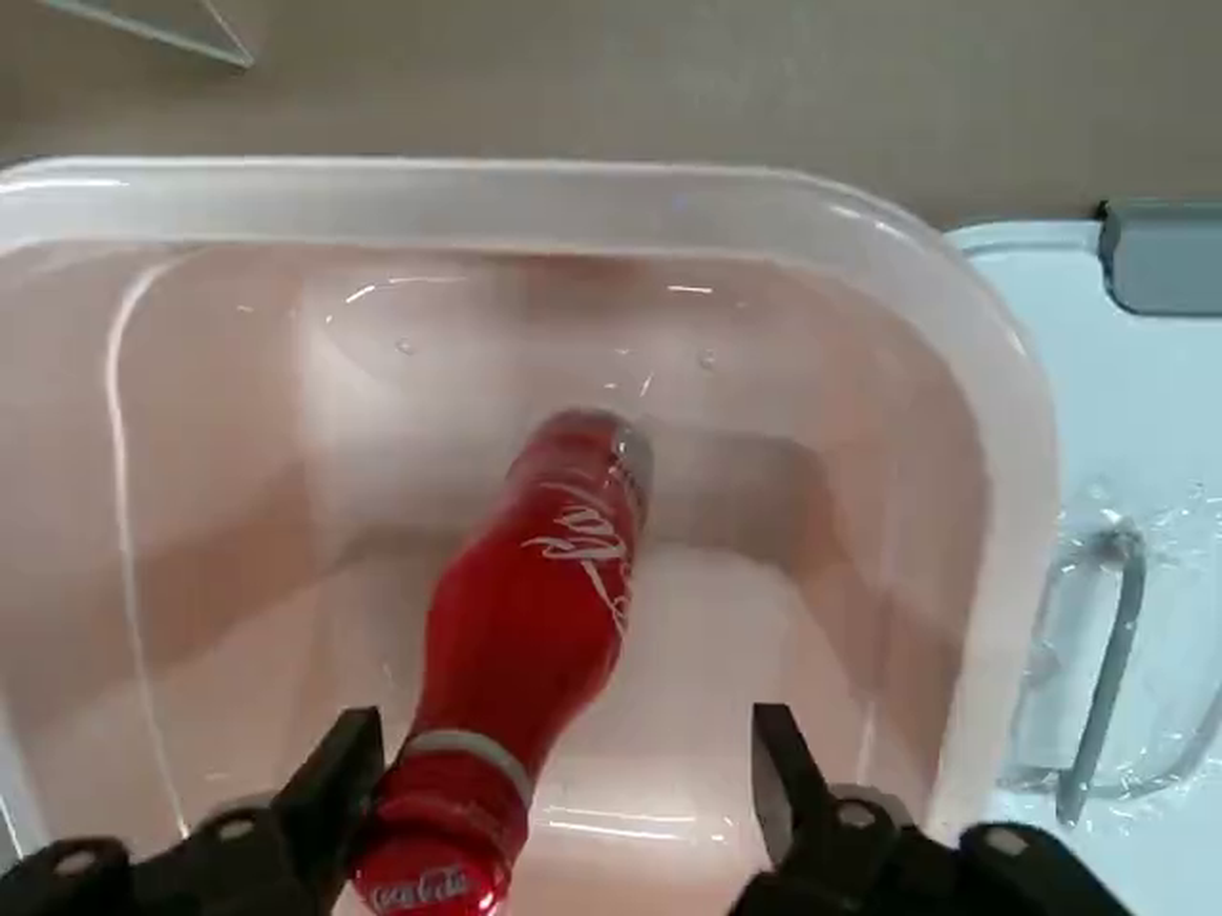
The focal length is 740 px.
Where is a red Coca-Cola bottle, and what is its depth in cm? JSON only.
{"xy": [527, 615], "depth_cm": 16.7}
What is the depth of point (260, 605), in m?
0.275
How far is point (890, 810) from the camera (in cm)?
9.9
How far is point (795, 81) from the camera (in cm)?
23.5
